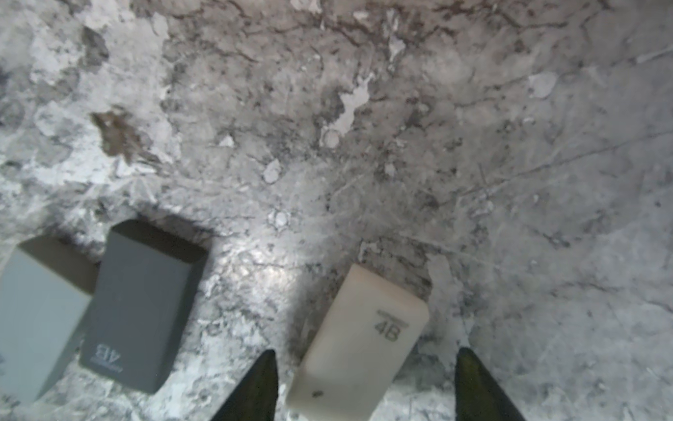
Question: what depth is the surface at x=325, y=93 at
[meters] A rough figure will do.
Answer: ~0.09 m

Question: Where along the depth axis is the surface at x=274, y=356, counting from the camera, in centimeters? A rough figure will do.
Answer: ~10 cm

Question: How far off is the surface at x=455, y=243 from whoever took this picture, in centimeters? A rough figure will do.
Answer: ~9 cm

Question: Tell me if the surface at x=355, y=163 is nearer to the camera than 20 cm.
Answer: Yes

